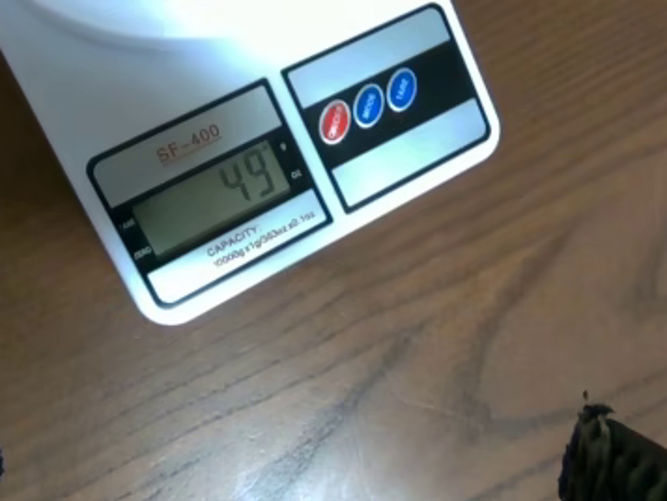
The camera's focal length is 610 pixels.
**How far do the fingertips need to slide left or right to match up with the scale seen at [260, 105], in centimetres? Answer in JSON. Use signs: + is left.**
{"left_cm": 0.9}

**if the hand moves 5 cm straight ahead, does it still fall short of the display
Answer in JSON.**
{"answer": true}

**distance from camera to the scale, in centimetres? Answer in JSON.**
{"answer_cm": 20.7}

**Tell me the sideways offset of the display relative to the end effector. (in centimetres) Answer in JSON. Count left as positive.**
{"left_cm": 2.8}

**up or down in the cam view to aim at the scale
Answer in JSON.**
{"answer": "up"}

